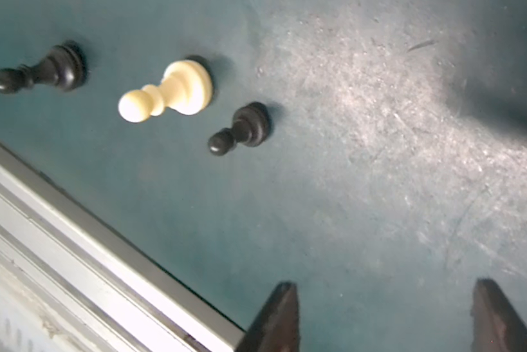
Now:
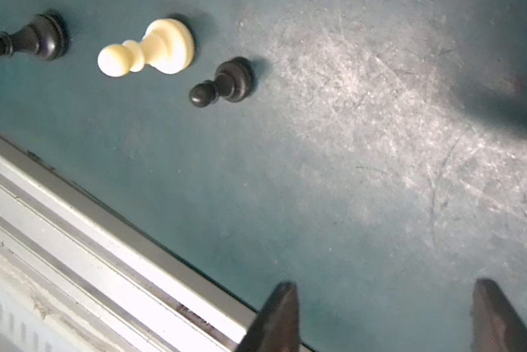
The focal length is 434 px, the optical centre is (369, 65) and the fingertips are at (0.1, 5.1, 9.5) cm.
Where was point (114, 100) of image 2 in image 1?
[130, 133]
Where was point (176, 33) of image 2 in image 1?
[195, 76]
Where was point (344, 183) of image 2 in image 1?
[357, 233]
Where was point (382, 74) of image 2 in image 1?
[400, 131]
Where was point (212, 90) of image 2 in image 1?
[230, 138]
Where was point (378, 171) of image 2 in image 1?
[392, 224]
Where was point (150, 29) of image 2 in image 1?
[169, 71]
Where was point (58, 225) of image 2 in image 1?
[67, 247]
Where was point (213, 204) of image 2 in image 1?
[225, 242]
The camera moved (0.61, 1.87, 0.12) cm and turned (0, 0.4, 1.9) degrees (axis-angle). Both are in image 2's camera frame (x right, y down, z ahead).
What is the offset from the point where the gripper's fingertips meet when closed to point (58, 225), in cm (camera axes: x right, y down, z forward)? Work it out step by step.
Match in image 1: (67, 247)
Lens distortion: small
Without the rotation = (67, 247) rotated by (0, -0.4, -1.9) degrees = (69, 258)
Parallax in y = 258 - 225 = 33 px
Pixels from centre = 258 - 65 = 193 px
Depth = (focal length * move down - pixels from centre * move ahead) / parallax = (434 * 1.87 - 193 * 0.12) / 33 = (811.58 - 23.16) / 33 = 788.42 / 33 = 23.9 cm
Right of the camera: about -17.3 cm
Down from the camera: about 8.3 cm
Offset = (right, down, depth) - fingertips = (-17.3, 8.3, 23.9) - (0.1, 5.1, 9.5) = (-17.4, 3.2, 14.4) cm
Between the fingers? no
